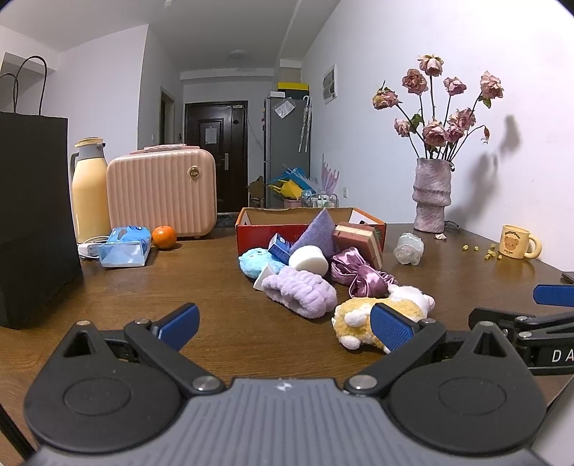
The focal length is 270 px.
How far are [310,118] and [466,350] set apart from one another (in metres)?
3.392

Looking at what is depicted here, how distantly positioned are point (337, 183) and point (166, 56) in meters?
3.127

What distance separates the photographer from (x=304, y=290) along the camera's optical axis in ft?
1.096

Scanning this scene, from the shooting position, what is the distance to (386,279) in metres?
0.386

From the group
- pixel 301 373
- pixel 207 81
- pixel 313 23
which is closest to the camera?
pixel 301 373

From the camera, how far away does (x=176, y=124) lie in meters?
3.988

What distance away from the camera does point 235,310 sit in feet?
1.185

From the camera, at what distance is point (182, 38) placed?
8.535 ft

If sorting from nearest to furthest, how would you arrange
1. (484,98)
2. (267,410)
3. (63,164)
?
(267,410), (63,164), (484,98)

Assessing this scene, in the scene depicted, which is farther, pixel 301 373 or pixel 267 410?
pixel 301 373

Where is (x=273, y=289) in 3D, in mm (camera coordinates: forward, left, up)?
(379, 17, -72)

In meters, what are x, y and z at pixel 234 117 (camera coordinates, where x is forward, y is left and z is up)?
(4.557, 0.948, 2.274)

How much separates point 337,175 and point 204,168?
1.870 meters

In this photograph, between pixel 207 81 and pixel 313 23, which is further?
pixel 207 81

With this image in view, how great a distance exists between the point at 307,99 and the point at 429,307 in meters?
3.303

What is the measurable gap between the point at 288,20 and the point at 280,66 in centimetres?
106.9

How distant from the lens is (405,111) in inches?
47.16

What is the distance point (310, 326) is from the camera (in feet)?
1.075

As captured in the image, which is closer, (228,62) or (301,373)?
(301,373)

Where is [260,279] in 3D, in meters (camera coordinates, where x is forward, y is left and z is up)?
(0.414, 0.038, -0.062)

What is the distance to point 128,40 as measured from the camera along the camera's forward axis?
202.8 cm

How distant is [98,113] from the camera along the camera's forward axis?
7.278 ft

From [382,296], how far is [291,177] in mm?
2671
